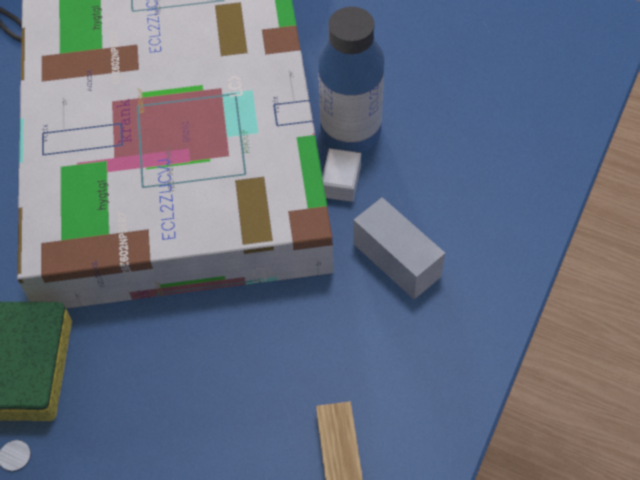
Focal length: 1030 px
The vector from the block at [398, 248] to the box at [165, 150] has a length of 17.3 cm.
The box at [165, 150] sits 70.1 cm from the camera.
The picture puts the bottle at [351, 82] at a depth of 68.6 cm.
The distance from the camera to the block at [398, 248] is 67.5 cm.
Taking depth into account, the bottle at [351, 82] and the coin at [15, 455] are 32.2 cm apart.
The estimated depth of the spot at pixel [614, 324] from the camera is 142.4 cm.
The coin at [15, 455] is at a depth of 63.8 cm.
